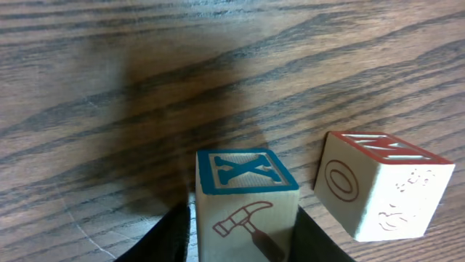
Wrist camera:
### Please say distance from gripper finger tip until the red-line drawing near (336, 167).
0.046 meters

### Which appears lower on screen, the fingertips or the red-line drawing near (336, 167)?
the fingertips

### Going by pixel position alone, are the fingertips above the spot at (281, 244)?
yes

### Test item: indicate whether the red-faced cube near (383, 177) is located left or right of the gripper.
right

